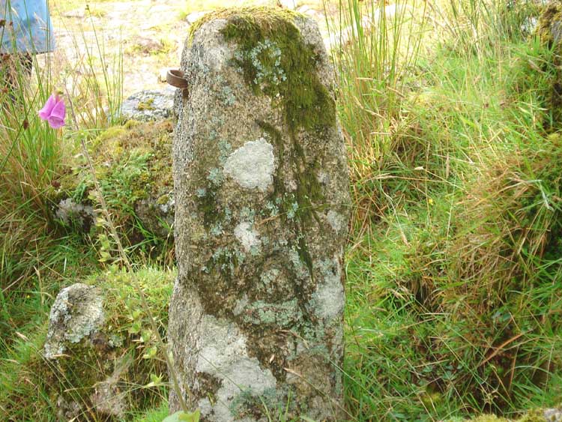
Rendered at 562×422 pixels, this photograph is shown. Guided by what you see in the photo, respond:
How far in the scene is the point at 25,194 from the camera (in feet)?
13.6

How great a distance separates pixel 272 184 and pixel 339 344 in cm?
66

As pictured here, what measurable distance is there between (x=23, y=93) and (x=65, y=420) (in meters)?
2.33

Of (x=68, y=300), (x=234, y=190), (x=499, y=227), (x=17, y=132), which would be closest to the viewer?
(x=234, y=190)

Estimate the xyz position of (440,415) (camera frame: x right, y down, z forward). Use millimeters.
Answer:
(613, 788, 2303)

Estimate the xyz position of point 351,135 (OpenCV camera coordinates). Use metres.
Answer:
(0.44, -0.47, 3.72)

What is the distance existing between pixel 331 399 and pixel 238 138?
3.42 feet

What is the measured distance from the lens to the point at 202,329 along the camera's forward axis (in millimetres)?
2211

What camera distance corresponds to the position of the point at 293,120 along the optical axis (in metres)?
2.18

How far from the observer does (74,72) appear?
484cm

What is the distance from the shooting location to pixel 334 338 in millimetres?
2256

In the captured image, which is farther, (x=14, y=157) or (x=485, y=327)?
(x=14, y=157)

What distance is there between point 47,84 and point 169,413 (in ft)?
9.21

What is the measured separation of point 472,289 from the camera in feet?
8.40

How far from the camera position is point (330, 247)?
2.23 meters

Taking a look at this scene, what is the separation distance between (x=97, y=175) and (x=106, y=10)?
5990 millimetres

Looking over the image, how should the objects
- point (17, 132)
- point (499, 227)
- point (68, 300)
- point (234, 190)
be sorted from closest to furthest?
1. point (234, 190)
2. point (499, 227)
3. point (68, 300)
4. point (17, 132)

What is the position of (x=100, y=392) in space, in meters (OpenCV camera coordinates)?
(-0.95, 0.95, 3.13)

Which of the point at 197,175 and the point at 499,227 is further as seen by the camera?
the point at 499,227

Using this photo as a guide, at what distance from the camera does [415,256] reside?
2885 millimetres

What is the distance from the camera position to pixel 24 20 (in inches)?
212

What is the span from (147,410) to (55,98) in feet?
5.97

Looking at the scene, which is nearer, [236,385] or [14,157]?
[236,385]
